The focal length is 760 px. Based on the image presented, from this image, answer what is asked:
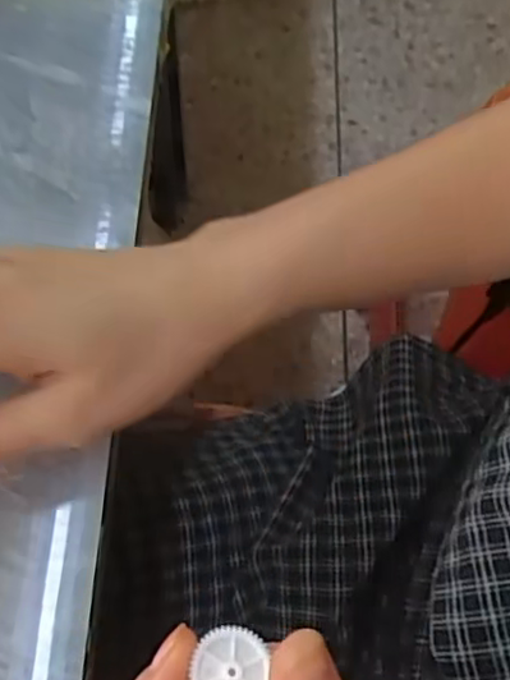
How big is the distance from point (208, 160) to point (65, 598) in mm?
1115

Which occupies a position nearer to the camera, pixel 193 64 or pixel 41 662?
pixel 41 662

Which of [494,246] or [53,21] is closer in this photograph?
[494,246]

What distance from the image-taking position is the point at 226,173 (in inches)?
51.29

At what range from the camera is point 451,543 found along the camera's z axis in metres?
0.28

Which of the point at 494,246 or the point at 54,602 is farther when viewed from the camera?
the point at 494,246

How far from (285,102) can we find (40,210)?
1.15 m

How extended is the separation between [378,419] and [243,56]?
1210mm

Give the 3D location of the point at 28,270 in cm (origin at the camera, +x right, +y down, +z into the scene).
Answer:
(-7.5, -2.3, 24.8)

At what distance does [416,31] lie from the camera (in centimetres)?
151.0

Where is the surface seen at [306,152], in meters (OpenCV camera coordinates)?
(0.088, -0.328, 1.334)

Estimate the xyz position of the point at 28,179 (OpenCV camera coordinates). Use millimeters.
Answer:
(-101, -72, 332)

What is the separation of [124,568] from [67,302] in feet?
0.51

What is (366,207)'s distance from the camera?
0.948 feet

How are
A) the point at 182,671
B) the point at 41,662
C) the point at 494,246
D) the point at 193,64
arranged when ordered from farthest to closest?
the point at 193,64, the point at 494,246, the point at 41,662, the point at 182,671

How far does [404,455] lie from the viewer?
14.69 inches

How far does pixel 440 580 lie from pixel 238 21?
1399 millimetres

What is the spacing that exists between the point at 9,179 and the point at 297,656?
237 mm

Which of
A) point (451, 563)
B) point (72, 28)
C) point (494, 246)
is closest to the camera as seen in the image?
point (451, 563)

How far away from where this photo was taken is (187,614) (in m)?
0.35

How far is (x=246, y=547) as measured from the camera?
372 mm

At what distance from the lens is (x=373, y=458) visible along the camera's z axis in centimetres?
37.4

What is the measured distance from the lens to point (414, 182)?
29.5 cm
